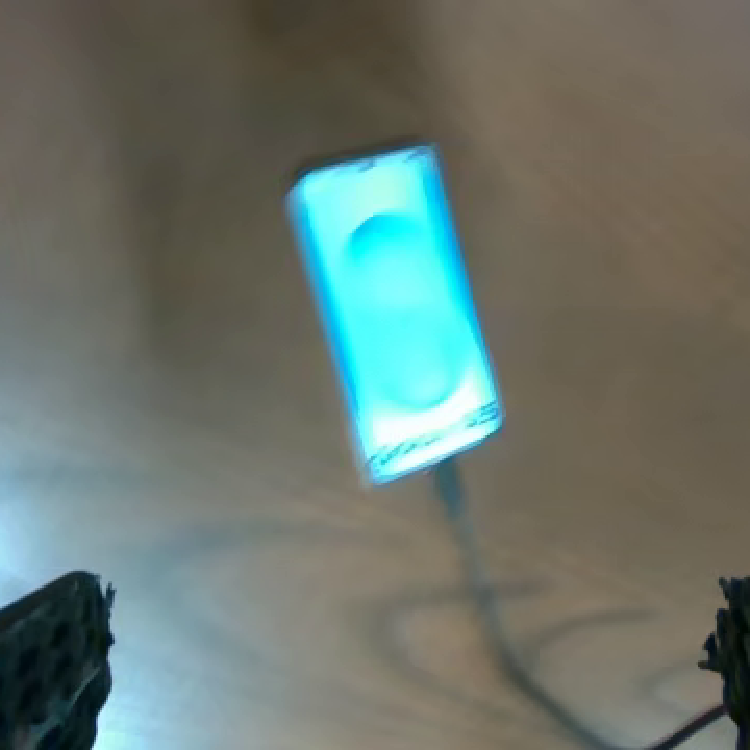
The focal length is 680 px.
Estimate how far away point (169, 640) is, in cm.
28.8
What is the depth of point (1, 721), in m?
0.076
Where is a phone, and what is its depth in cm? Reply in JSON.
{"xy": [371, 217], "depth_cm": 30.6}
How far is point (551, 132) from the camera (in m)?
0.354
